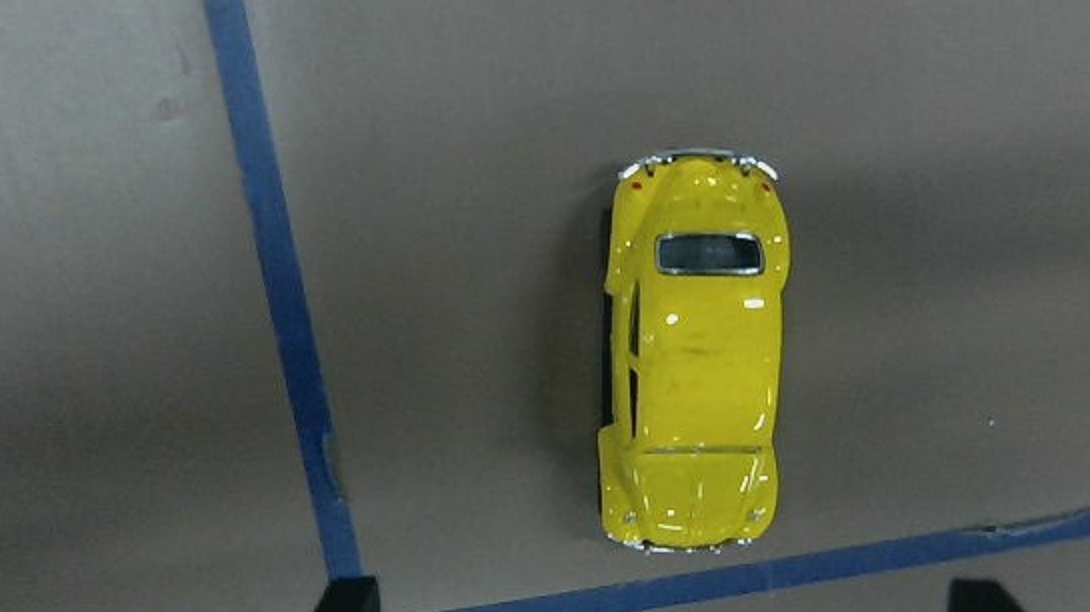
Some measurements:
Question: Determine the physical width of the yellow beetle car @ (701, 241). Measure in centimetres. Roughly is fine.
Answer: Something like 4 centimetres.

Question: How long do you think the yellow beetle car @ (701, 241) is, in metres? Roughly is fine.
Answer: 0.09 metres.

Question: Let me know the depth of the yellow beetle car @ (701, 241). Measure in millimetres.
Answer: Looks like 201 millimetres.

